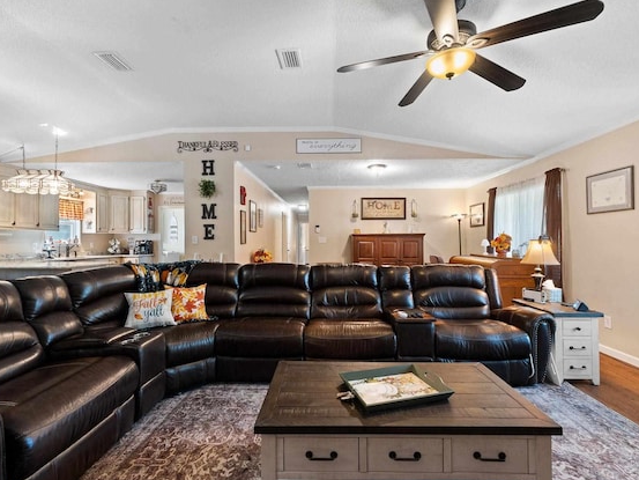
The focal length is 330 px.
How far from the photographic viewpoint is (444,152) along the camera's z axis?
186 inches

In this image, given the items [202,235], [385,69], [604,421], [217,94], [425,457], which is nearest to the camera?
[425,457]

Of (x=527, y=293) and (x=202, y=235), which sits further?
(x=202, y=235)

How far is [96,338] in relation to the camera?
219cm

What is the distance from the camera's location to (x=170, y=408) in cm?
240

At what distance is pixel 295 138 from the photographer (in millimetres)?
4676

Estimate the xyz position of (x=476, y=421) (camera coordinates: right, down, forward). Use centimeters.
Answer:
(64, 74, 133)

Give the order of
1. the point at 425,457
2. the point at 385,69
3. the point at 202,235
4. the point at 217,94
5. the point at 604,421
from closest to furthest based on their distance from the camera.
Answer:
1. the point at 425,457
2. the point at 604,421
3. the point at 385,69
4. the point at 217,94
5. the point at 202,235

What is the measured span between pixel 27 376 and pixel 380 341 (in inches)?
91.6

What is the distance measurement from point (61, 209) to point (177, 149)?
3.07 metres

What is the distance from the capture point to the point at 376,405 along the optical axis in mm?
1412

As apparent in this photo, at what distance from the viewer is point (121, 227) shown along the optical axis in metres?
7.37

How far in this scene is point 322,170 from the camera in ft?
17.8

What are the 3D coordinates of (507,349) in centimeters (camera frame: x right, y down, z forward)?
(156, 91, 270)

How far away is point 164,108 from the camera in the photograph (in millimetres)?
3936

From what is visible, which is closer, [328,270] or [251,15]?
[251,15]

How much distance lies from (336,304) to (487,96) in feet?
8.58

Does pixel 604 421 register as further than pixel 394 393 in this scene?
Yes

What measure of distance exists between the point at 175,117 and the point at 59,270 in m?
2.42

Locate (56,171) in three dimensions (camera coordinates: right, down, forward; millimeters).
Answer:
(-3239, -839, 4017)

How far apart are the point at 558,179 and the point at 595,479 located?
139 inches

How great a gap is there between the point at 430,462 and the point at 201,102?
13.0 feet

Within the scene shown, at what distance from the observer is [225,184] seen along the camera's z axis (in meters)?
4.68
